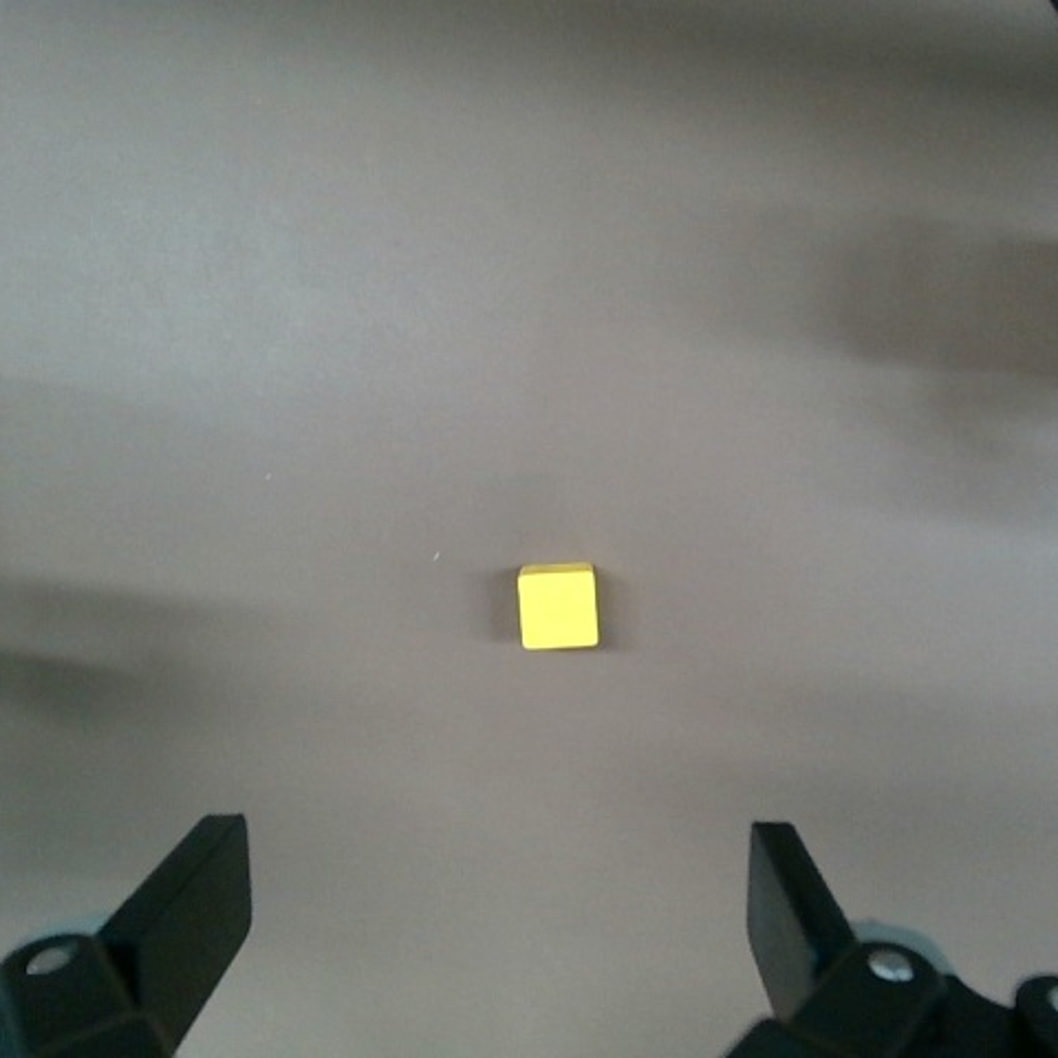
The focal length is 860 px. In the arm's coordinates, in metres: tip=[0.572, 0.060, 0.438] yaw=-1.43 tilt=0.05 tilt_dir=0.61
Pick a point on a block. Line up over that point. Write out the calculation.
Block: at (558, 607)
Spot straight below the gripper: (555, 581)
Offset right in the image ≈ 0.002 m
Offset up in the image ≈ -0.016 m
Image right, in the arm's axes = (cos(yaw), sin(yaw)) = (cos(-1.43), sin(-1.43)) = (0.140, -0.990)
Image up, in the arm's axes = (-sin(yaw), cos(yaw)) = (0.990, 0.140)
Move = offset right × image right + offset up × image up = 0.002 × (0.140, -0.990) + (-0.016) × (0.990, 0.140) = (-0.016, -0.004) m
New position = tip + move = (0.572, 0.060) + (-0.016, -0.004) = (0.556, 0.056) m
Distance to move = √((-0.016)² + (-0.004)²) = 0.016 m
Lined up before moving (within 0.02 m)? 0.016 < 0.02, so yes
